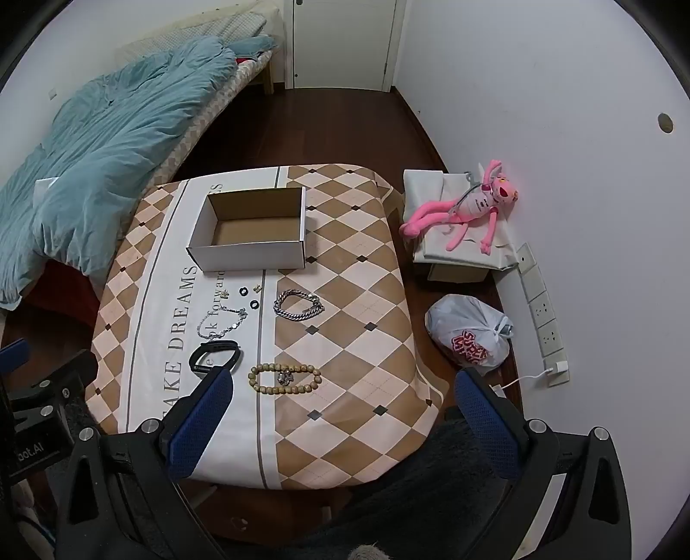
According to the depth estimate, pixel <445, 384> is 411mm from the camera.
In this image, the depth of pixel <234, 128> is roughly 1424mm.
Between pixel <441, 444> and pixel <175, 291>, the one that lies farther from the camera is pixel <175, 291>.
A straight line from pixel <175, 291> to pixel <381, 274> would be 346mm long.
